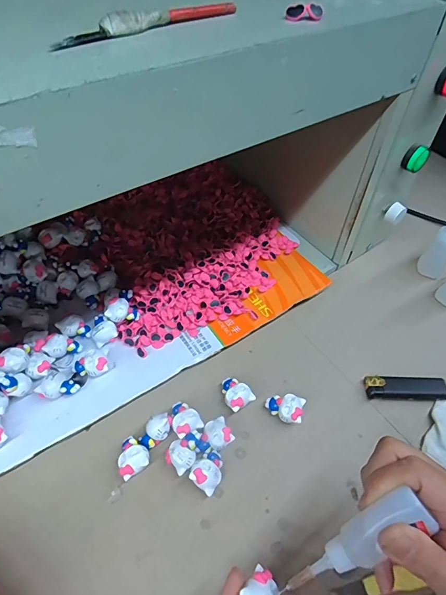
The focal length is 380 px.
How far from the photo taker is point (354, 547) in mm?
217

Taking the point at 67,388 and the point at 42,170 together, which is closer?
the point at 42,170

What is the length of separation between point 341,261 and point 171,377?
0.27m

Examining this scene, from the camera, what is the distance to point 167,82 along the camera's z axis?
0.20 m

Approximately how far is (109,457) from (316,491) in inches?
7.19

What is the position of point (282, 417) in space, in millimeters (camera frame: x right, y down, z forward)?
(55, 111, 355)

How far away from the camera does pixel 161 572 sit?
0.929 feet

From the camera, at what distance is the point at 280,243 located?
1.621ft

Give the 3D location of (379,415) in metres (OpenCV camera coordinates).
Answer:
(0.152, 0.115, 0.372)

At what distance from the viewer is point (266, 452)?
1.136 ft

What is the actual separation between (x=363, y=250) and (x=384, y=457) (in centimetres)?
33.9

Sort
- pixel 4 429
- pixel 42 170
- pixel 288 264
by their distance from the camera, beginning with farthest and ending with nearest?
pixel 288 264 → pixel 4 429 → pixel 42 170

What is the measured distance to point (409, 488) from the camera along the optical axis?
0.21 meters

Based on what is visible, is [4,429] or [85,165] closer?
[85,165]

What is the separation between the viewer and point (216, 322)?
41.6 centimetres

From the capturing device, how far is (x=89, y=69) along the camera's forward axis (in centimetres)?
18.5

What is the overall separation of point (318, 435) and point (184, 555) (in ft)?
0.49

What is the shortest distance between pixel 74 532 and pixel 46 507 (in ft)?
0.11

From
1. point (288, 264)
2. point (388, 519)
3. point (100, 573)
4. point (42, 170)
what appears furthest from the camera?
point (288, 264)

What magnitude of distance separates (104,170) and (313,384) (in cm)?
28.8

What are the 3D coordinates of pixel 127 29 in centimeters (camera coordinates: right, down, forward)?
(-5.3, -14.8, 21.2)

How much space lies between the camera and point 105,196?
8.50 inches
